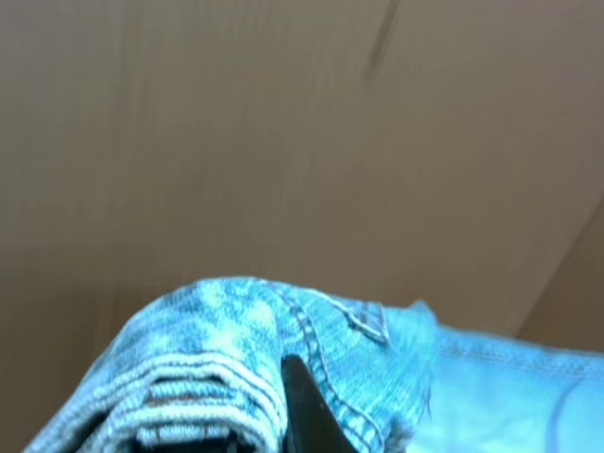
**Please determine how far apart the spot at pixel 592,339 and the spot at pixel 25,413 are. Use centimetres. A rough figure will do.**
87 centimetres

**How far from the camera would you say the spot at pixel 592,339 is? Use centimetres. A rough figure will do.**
77 centimetres

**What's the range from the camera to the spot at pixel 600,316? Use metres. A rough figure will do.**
0.76 metres

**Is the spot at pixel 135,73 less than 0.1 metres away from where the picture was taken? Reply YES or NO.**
NO

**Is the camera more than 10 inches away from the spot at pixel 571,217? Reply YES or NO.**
YES

